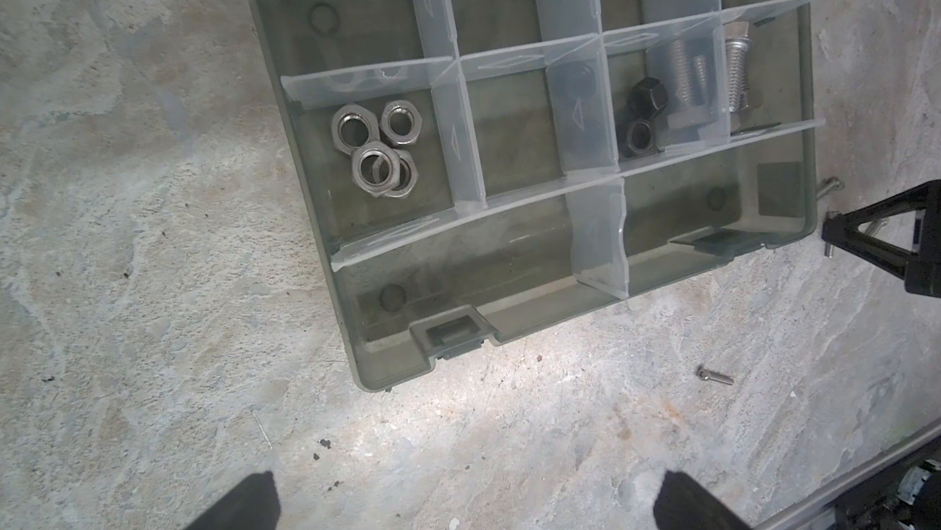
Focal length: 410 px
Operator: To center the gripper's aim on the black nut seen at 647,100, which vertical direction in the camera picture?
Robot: up
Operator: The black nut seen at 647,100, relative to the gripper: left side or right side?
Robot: right
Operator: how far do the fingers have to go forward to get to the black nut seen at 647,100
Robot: 8.0in
